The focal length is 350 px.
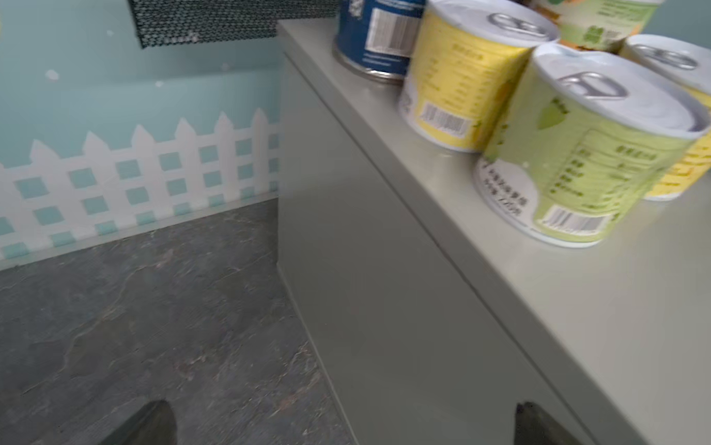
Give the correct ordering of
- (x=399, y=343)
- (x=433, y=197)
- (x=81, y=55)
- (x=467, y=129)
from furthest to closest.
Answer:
1. (x=81, y=55)
2. (x=399, y=343)
3. (x=467, y=129)
4. (x=433, y=197)

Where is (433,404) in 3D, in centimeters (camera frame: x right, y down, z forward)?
(5.1, 11.4, 23.3)

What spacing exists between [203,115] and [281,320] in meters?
0.319

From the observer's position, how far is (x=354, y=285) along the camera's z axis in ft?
0.987

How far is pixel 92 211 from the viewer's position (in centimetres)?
53.2

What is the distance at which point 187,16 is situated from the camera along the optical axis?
28.8 centimetres

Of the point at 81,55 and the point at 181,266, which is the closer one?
the point at 81,55

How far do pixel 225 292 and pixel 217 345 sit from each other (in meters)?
0.080

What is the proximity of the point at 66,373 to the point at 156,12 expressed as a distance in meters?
0.403

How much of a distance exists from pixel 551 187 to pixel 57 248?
2.199ft

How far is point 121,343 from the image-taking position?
0.439 m

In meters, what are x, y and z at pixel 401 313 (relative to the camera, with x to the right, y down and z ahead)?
(0.031, 0.059, 0.243)

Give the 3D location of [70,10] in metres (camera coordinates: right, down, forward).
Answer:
(-0.322, -0.222, 0.377)

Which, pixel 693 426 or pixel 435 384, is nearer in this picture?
pixel 693 426

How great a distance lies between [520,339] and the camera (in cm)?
15.5

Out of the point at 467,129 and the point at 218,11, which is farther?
the point at 218,11

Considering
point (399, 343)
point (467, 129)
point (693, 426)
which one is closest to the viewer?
point (693, 426)

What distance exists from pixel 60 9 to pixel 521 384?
540mm

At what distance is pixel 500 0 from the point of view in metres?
0.220

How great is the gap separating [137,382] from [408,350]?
363mm

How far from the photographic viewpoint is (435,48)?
0.192m

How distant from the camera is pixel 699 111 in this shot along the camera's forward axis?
15.2 centimetres

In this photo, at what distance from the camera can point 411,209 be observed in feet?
0.664
